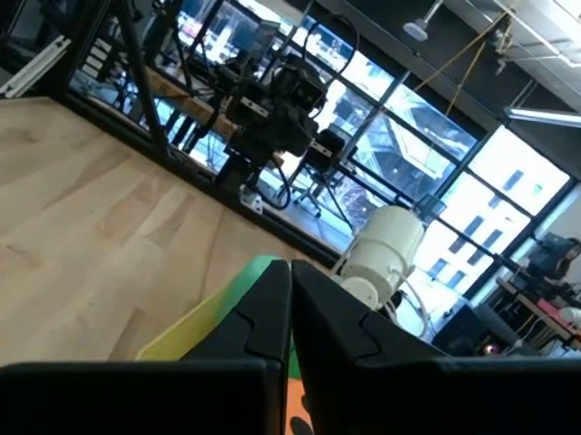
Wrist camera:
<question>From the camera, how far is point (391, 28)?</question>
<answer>approx. 410cm</answer>
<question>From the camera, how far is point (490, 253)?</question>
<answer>approx. 456cm</answer>
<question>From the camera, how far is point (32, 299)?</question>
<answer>approx. 29cm</answer>
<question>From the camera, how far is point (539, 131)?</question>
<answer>approx. 429cm</answer>
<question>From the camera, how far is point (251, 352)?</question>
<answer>approx. 6cm</answer>
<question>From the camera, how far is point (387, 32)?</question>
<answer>approx. 411cm</answer>
